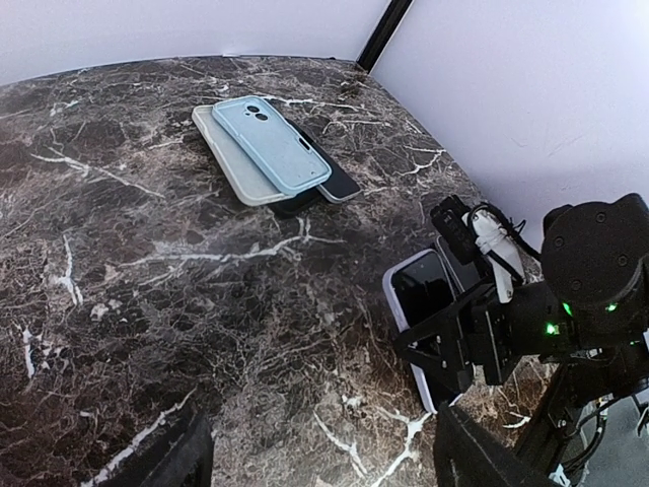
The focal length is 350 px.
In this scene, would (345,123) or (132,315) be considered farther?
(345,123)

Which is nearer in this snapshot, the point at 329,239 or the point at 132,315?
the point at 132,315

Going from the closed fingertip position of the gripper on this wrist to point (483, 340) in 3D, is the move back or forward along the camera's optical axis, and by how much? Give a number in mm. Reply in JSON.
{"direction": "forward", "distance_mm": 127}

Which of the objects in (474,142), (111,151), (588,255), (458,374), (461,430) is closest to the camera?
(461,430)

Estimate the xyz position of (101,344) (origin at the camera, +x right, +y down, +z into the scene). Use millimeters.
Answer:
(-163, 76, 224)

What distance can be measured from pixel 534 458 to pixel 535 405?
71 millimetres

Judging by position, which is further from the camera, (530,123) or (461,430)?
(530,123)

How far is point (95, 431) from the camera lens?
0.614 ft

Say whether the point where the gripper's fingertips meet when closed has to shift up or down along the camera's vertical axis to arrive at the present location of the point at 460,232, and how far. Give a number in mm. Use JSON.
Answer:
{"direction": "up", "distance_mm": 63}

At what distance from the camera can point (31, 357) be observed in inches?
7.55

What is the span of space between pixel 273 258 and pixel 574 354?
10.83 inches

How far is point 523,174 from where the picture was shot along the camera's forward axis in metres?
0.573

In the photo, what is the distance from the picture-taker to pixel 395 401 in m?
0.292

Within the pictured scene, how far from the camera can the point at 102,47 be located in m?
0.396

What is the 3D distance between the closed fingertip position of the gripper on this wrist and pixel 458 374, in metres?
0.173

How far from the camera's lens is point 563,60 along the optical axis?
44.2 cm

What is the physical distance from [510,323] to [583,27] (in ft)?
1.820

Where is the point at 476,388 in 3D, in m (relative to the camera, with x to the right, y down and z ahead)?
(0.175, 0.156, 0.333)

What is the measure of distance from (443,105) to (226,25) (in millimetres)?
459

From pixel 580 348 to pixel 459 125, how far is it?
0.574 metres

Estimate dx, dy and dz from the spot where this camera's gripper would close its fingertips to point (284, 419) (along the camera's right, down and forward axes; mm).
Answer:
(-27, 82, 156)

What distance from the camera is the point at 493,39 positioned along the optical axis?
1.733ft

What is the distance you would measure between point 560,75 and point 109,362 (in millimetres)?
738

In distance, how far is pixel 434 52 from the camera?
635 millimetres

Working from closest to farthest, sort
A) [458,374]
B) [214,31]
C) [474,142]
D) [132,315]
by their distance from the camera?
[458,374] → [132,315] → [214,31] → [474,142]

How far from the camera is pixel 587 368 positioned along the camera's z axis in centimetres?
36.3

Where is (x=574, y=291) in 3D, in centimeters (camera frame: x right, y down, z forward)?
(12.5, 2.3, 13.6)
